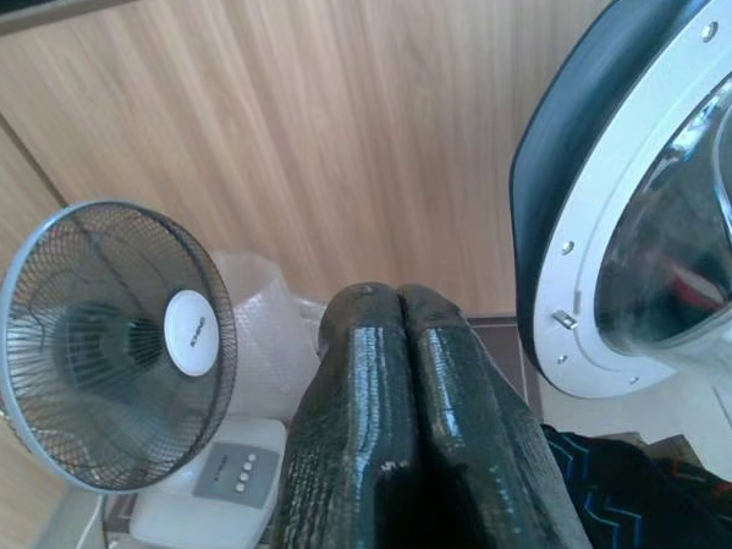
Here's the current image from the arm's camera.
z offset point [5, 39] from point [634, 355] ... 9.9 inches
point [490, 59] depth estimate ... 25.9 inches
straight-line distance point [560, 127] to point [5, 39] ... 32.2 inches
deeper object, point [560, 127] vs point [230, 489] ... point [230, 489]
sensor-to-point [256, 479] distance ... 32.4 inches
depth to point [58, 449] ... 18.9 inches
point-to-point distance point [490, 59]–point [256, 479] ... 28.8 inches
